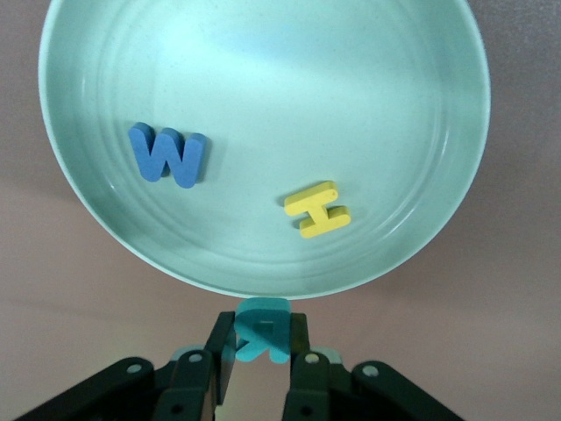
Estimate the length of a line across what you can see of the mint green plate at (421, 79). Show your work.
Real size ≈ 19.8 cm
Edges: (53, 149), (483, 149)
Size in pixels = 483 − 53 = 430 px
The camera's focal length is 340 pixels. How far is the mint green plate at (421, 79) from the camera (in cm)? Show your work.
Distance from the camera = focal length × real size / size in pixels = 340 × 19.8 / 430 = 15.7 cm
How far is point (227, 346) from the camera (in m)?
0.14
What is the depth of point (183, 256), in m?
0.22
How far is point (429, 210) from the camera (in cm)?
18.8
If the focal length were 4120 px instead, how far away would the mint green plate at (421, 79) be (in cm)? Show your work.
Distance from the camera = focal length × real size / size in pixels = 4120 × 19.8 / 430 = 189.7 cm
